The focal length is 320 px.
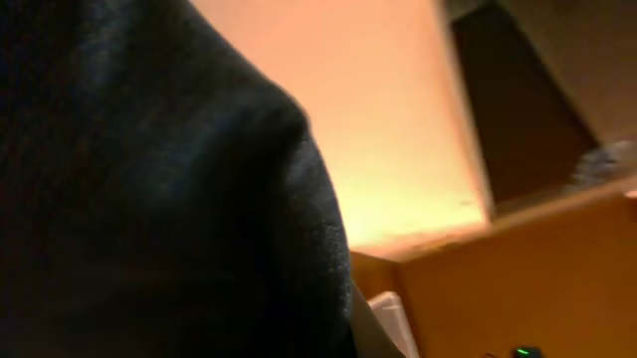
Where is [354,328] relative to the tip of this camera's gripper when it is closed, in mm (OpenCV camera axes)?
(8, -4, -31)

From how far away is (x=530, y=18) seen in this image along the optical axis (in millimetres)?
1989

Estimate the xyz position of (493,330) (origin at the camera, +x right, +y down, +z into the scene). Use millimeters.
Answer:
(614, 532, 1131)

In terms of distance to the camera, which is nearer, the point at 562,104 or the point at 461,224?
the point at 461,224

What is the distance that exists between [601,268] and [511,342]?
380 mm

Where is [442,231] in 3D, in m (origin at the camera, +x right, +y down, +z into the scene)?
(0.404, 0.167, 1.059)

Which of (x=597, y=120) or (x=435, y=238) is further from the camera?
(x=597, y=120)

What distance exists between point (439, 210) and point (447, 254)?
496 mm

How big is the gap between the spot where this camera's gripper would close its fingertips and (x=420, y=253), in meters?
1.30

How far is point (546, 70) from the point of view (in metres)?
1.78

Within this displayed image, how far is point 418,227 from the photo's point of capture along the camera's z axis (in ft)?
3.02

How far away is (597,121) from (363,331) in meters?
1.99

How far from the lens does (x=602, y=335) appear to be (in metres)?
1.00

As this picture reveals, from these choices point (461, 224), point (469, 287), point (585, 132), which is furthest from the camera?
point (585, 132)

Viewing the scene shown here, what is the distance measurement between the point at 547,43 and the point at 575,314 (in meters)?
1.56

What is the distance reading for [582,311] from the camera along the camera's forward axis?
1032 millimetres

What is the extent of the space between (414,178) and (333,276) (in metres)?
0.58

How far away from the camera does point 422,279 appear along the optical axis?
4.191 ft

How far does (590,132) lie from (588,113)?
0.377 ft

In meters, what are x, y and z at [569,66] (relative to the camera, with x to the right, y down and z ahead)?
(1.362, -0.622, 1.738)

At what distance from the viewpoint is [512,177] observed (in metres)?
1.56

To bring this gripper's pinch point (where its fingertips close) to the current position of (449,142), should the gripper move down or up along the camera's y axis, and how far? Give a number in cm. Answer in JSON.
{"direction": "up", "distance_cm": 9.9}

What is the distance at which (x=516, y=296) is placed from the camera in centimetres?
112.4

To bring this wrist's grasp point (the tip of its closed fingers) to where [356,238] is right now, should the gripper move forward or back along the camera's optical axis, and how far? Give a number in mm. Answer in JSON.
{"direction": "forward", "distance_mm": 762}

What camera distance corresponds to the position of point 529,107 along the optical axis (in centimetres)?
170.5

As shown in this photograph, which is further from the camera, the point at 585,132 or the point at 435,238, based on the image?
the point at 585,132

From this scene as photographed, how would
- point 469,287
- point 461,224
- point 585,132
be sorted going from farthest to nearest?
point 585,132 → point 469,287 → point 461,224
